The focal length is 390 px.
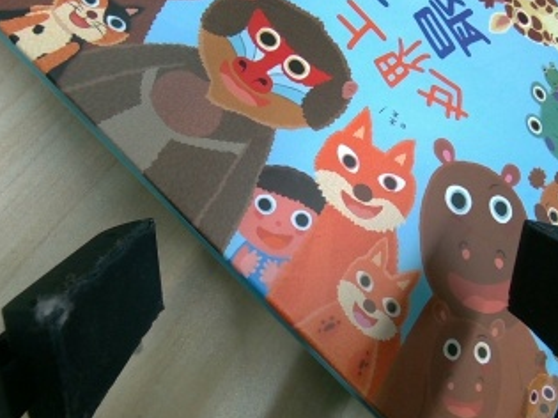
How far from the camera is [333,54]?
4.37 inches

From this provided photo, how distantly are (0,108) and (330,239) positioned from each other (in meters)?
0.102

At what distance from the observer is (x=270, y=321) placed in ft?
0.406

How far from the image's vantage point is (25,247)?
0.360 feet

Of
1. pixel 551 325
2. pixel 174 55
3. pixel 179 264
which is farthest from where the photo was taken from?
pixel 179 264

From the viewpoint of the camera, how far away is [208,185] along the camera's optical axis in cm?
9.1

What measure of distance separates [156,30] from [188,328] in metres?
0.083

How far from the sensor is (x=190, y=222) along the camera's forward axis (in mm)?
83

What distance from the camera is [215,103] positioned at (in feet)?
0.318

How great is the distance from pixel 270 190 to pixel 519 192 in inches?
3.20

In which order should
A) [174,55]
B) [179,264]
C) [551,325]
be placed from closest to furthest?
[551,325]
[174,55]
[179,264]

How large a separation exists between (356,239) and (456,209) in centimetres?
3.5

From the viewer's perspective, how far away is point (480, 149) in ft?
0.389

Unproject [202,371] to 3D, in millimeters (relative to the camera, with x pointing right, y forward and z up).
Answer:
(-22, 115, -48)

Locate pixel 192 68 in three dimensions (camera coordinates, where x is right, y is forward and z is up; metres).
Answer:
(-0.022, 0.097, 0.035)

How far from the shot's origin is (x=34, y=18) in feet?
0.295

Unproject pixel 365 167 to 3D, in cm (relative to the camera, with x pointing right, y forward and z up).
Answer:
(2.4, 10.5, 1.1)

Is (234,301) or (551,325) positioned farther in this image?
(234,301)

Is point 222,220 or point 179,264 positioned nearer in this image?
point 222,220

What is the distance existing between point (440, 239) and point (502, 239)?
0.056 ft

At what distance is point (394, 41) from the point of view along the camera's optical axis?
119 millimetres

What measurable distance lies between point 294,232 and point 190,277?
0.043 m

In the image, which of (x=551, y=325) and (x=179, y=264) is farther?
(x=179, y=264)
